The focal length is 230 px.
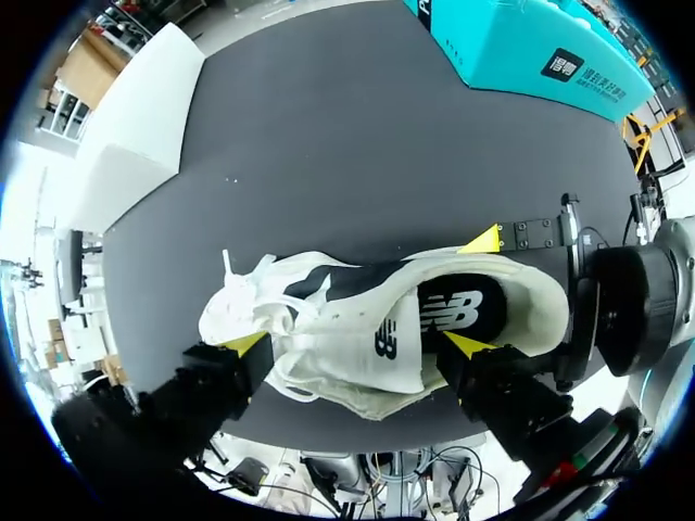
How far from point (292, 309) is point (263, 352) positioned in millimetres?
45

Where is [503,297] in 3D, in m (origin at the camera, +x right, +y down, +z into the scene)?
(0.115, 0.035, 0.149)

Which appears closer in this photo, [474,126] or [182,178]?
[474,126]

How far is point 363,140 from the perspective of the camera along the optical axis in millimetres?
210

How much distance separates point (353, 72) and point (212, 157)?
209 mm

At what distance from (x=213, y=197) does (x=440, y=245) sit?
0.846 ft

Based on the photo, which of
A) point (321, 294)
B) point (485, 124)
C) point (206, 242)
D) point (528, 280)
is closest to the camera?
point (528, 280)

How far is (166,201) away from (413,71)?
15.04 inches

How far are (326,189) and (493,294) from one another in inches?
6.86

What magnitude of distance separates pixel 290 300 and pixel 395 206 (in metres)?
0.123

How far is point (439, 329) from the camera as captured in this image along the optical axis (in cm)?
15.6

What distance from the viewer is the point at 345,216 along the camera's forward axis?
209 mm

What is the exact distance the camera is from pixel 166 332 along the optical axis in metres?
0.241

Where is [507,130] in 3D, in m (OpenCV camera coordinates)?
(0.173, -0.139, 0.189)

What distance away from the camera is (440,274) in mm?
115

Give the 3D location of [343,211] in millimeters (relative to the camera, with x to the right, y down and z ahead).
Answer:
(-11, -39, 209)

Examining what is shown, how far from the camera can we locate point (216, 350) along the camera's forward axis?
75mm

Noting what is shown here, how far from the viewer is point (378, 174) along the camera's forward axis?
20.6 cm

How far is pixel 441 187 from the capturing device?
0.650ft

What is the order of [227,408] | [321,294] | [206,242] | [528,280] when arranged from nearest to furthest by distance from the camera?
[227,408]
[528,280]
[321,294]
[206,242]

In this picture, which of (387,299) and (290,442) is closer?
(387,299)

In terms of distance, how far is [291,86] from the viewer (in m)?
0.226

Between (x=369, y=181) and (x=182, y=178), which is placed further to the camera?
(x=182, y=178)
